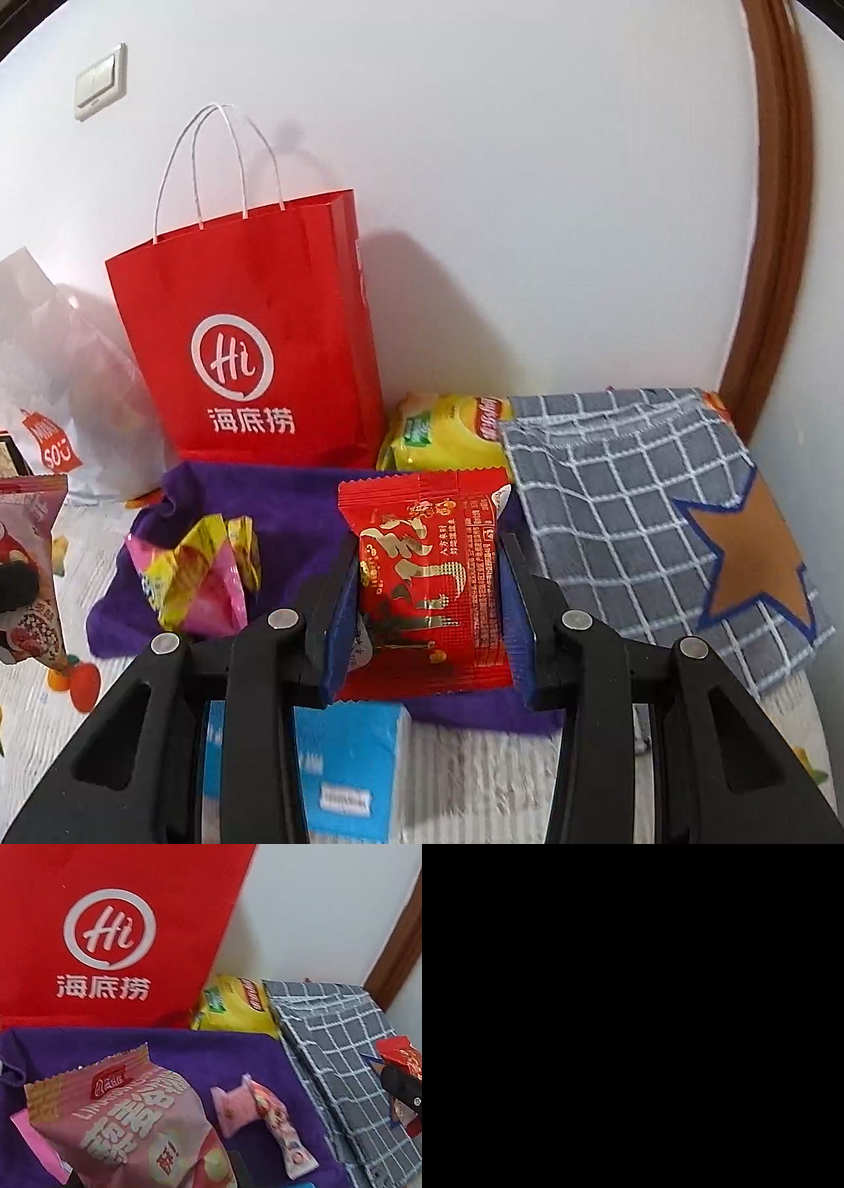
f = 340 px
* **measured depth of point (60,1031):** 34 centimeters
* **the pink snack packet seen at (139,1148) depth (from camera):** 8 centimeters
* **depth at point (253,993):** 50 centimeters
